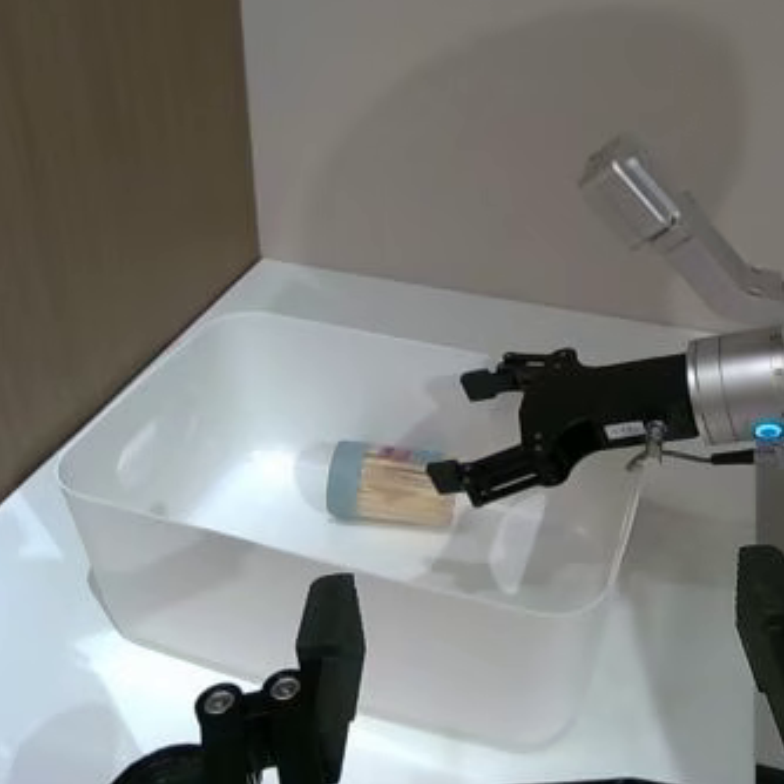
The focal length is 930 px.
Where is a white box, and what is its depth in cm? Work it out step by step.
Pixel: (191, 482)
Edges: (76, 439), (613, 584)
Size in the image = sqrt((613 - 76)**2 + (584 - 439)**2) = 556 px
Physical size ~ 33.0 cm
Distance from the camera = focal length * physical size / size in the image = 930 * 33.0 / 556 = 55.2 cm
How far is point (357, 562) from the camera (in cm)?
59.0
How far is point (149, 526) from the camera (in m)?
0.460
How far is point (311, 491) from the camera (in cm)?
64.4
